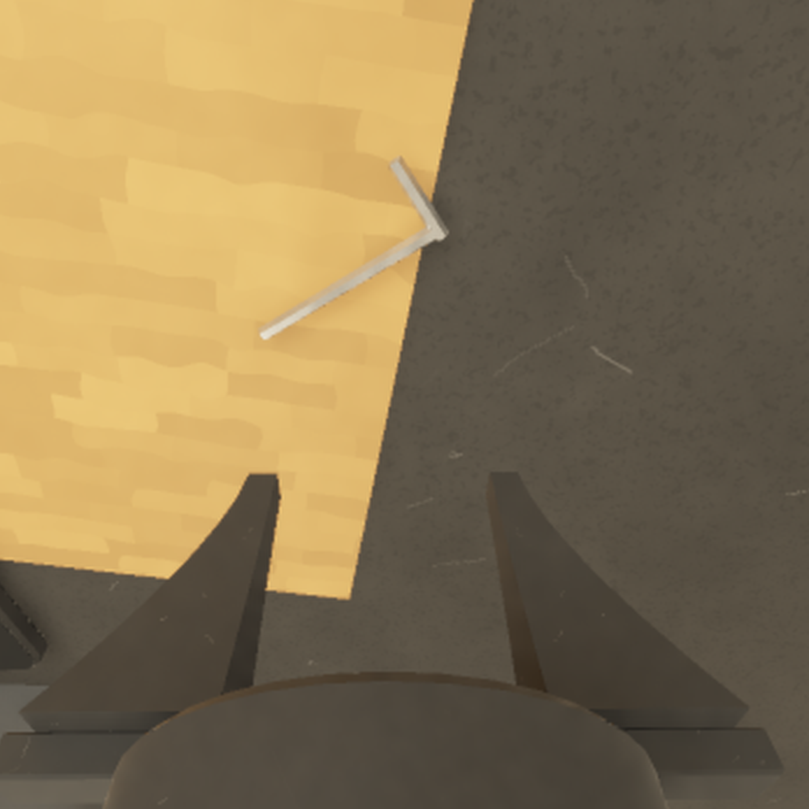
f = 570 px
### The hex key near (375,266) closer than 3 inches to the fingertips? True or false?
true

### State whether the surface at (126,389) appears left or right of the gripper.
left

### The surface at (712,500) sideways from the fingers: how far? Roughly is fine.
right 10 centimetres

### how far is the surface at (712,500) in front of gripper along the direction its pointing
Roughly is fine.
3 centimetres

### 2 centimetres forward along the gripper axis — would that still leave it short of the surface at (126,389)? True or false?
true

